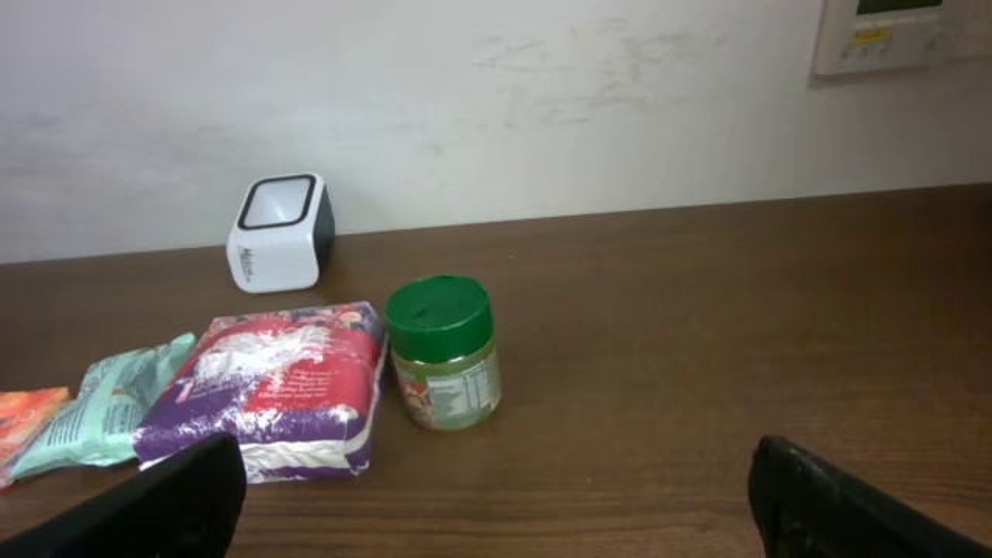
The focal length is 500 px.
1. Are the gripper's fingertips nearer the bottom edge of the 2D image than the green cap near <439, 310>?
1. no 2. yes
2
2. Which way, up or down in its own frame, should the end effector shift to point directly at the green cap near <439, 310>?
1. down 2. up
1
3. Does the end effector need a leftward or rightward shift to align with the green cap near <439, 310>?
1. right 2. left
2
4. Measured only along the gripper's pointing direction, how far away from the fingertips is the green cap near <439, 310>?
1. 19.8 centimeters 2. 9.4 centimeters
1
